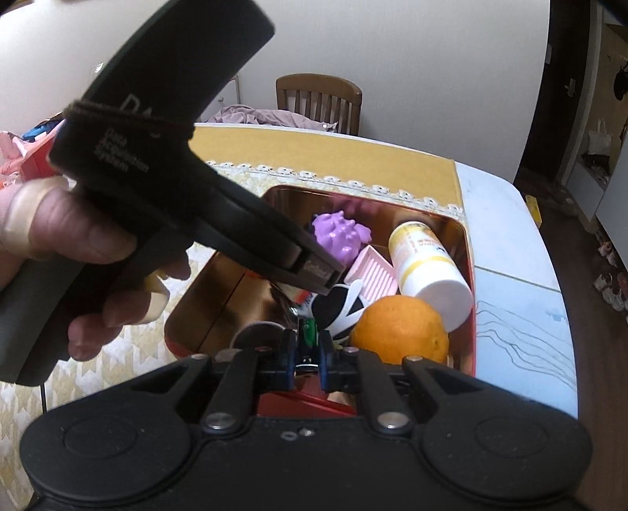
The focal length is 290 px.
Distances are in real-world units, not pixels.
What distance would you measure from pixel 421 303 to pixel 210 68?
13.8 centimetres

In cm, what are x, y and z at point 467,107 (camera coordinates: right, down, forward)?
(60.3, -58.3, 92.8)

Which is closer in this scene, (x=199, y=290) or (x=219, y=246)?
(x=219, y=246)

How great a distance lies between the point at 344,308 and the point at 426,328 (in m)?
0.071

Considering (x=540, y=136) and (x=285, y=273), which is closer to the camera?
(x=285, y=273)

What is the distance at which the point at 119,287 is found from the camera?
10.4cm

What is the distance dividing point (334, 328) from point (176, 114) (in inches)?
6.15

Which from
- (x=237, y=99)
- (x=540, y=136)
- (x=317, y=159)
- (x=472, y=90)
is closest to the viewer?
(x=317, y=159)

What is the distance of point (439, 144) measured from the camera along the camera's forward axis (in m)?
1.076

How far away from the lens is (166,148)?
0.068 meters

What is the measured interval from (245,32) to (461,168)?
48.9 centimetres

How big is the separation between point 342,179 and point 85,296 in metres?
0.359

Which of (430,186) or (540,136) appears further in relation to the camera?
(540,136)

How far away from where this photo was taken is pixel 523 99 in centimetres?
80.0

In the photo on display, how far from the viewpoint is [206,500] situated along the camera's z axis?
0.032m

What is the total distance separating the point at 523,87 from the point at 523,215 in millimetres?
866

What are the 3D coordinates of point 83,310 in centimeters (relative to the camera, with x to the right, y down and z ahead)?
(-9.7, 2.2, 9.4)

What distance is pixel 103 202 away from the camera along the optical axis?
0.077 meters

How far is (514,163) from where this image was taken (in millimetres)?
991

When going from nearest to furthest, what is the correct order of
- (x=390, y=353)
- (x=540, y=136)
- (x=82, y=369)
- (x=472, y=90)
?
(x=390, y=353) → (x=82, y=369) → (x=472, y=90) → (x=540, y=136)

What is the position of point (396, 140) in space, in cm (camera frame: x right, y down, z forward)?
(34.8, -48.6, 113.3)

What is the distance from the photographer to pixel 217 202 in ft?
0.277

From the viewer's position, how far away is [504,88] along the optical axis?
31.92 inches
